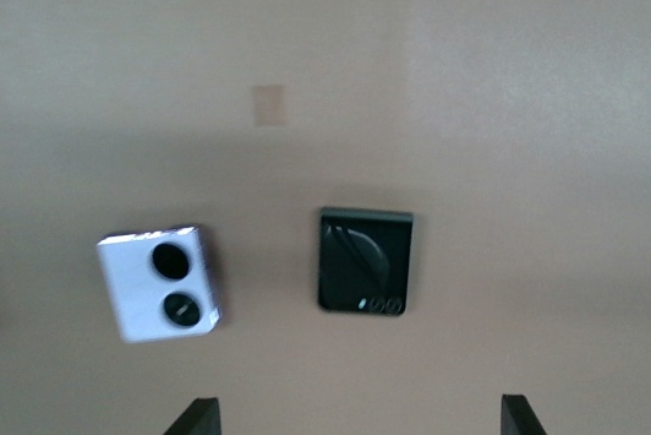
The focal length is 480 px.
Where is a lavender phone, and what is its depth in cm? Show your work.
Pixel: (160, 282)
Endpoints: (146, 233), (174, 337)
Size in the image = √((174 − 146)² + (337 − 233)²) = 108 px
Actual size ≈ 8.6 cm
Depth = focal length × actual size / size in the image = 480 × 8.6 / 108 = 38.2 cm
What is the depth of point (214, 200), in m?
0.370
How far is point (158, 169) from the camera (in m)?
0.363
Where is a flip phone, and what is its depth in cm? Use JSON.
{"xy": [366, 261], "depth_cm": 37.4}
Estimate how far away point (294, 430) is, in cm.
41.8
